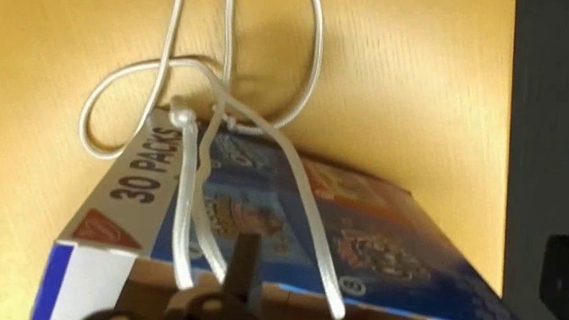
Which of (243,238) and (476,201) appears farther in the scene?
(476,201)

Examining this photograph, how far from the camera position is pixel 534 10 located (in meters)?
1.280

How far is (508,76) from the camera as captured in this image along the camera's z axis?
0.445 meters

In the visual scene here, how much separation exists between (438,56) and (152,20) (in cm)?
23.3

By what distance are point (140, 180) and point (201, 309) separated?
20.7 centimetres

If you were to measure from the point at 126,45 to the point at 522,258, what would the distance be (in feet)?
4.493

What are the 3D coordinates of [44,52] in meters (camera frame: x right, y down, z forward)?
(-0.190, -0.085, 0.430)

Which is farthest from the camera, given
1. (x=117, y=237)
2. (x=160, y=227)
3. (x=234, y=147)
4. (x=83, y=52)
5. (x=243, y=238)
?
(x=83, y=52)

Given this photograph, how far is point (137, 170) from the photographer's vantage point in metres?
0.322

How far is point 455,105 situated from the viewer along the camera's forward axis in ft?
1.477

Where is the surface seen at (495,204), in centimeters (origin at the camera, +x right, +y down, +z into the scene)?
(19.5, 4.1, 48.0)

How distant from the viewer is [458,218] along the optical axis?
482 millimetres

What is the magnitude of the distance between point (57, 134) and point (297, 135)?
0.201m

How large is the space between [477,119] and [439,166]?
0.169ft

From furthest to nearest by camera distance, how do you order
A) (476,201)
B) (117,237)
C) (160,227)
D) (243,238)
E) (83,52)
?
(476,201) > (83,52) > (160,227) > (117,237) > (243,238)

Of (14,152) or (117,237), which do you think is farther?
(14,152)

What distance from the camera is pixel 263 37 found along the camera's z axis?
43.1 cm

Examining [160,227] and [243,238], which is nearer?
[243,238]

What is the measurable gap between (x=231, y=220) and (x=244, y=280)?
145 millimetres

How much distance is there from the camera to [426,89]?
44.5 cm

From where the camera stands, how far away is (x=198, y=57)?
0.434 m

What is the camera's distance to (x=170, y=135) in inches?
16.09

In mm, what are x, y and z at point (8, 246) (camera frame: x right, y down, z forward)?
(-248, 78, 482)
